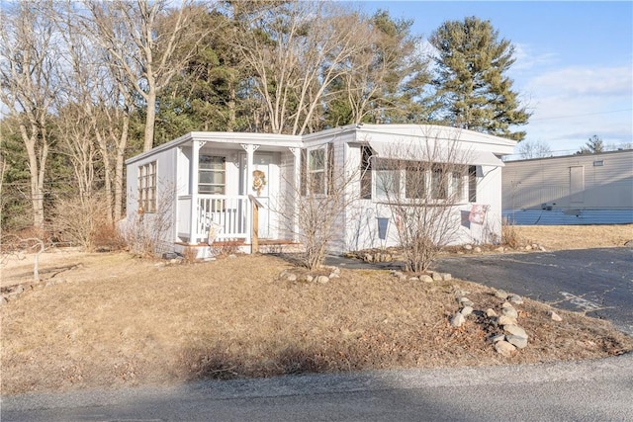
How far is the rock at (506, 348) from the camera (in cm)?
480.1
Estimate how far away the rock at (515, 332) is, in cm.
509.4
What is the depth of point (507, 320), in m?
5.285
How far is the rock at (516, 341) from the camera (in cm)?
489.5
